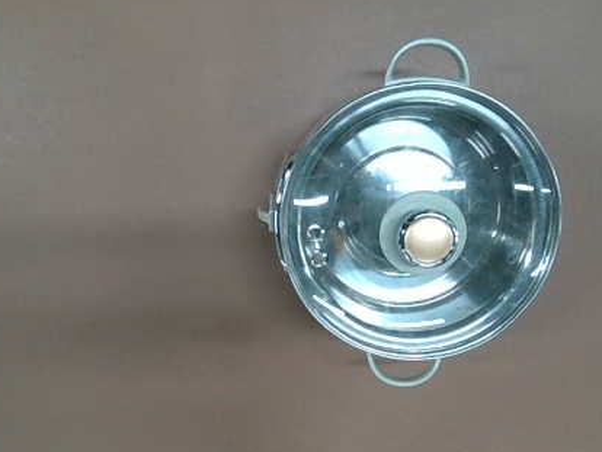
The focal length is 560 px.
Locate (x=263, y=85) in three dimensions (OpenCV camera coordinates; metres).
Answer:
(-0.038, -0.145, 0.599)

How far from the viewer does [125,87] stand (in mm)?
606

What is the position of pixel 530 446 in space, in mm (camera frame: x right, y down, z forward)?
(273, 263, 643)

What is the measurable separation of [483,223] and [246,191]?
24.9cm

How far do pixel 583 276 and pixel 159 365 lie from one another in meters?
0.49

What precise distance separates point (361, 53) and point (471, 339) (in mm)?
307

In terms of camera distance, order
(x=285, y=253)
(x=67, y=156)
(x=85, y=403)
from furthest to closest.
(x=85, y=403)
(x=67, y=156)
(x=285, y=253)

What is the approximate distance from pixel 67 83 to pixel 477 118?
419mm

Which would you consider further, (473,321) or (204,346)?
(204,346)

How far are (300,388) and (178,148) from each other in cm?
30.4

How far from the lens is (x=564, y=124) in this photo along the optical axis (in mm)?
589

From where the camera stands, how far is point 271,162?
0.61m

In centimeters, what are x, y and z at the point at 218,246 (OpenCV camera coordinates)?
(-9.1, 2.4, 62.7)

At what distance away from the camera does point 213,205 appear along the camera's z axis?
0.62 meters

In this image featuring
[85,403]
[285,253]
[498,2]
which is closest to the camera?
[285,253]

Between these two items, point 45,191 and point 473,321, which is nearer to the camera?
point 473,321

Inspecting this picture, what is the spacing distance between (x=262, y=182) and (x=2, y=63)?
300 mm

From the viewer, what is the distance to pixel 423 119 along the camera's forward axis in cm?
51.4

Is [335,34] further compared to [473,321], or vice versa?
[335,34]

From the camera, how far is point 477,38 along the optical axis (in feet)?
1.91

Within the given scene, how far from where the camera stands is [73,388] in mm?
661

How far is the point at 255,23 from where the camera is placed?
1.937 ft

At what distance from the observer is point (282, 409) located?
0.65m
